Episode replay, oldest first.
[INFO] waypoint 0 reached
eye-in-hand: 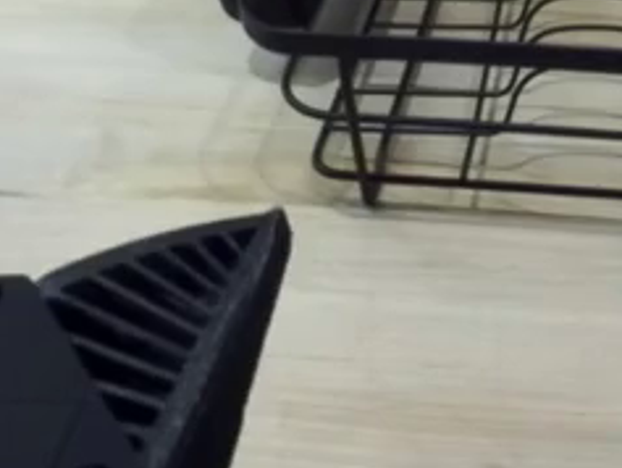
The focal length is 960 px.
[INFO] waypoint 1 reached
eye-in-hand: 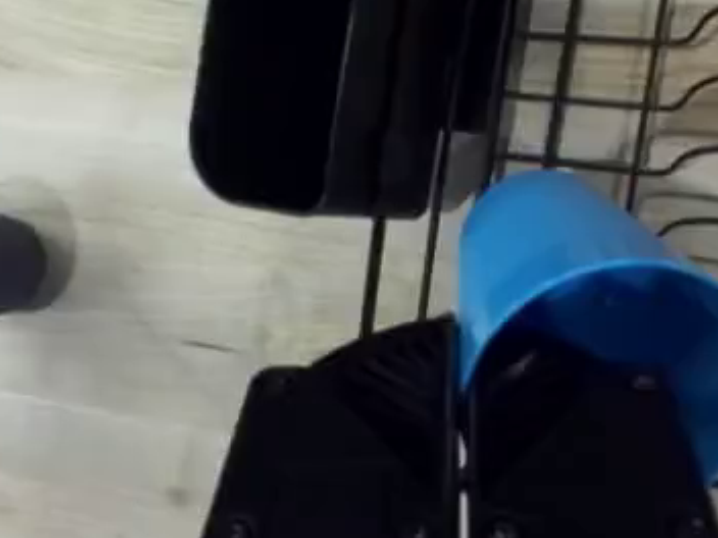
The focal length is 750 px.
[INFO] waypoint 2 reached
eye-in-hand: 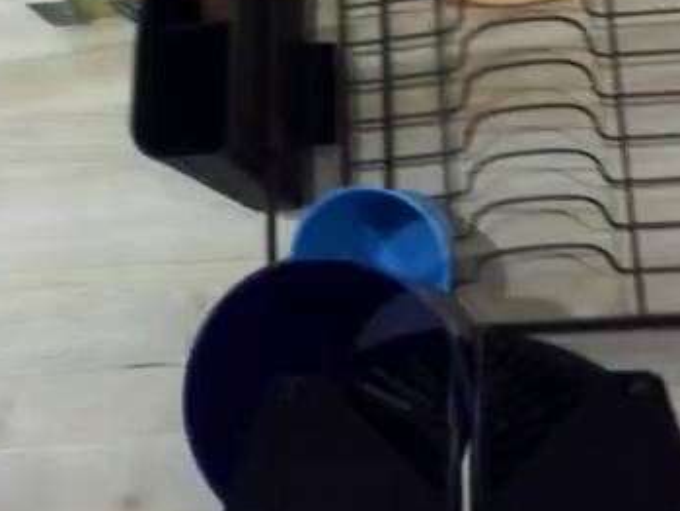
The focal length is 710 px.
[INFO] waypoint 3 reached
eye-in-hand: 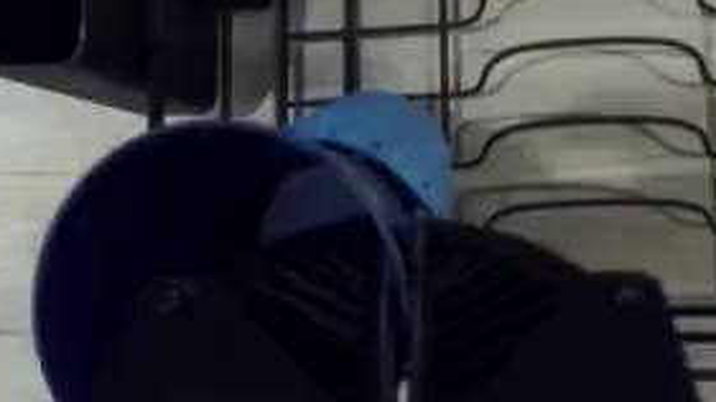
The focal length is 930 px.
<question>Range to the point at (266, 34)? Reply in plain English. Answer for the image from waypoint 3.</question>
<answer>37.4 cm.</answer>
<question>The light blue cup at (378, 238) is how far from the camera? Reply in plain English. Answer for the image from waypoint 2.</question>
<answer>Around 43.5 cm.</answer>
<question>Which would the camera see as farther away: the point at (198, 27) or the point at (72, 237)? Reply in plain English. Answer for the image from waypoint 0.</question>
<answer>The more distant is the point at (198, 27).</answer>
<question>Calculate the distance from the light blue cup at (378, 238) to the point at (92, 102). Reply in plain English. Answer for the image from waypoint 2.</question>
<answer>My estimate is 24.2 cm.</answer>
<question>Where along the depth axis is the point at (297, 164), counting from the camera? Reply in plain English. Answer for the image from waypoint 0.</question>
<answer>About 43.6 cm from the camera.</answer>
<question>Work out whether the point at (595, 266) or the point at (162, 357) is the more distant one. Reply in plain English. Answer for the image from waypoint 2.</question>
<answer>It would be the point at (162, 357).</answer>
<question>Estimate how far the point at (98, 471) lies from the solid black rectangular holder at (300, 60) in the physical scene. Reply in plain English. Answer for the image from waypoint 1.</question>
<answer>The distance is about 27.1 cm.</answer>
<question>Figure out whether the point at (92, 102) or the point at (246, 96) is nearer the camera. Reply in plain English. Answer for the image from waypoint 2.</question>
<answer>The point at (246, 96) is closer.</answer>
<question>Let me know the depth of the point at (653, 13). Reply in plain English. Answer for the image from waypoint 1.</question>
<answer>Roughly 31.9 cm.</answer>
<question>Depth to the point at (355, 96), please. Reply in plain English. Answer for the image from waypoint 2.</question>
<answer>Looks like 48.7 cm.</answer>
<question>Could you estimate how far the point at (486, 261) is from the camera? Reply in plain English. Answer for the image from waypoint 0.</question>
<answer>Somewhere near 38.1 cm.</answer>
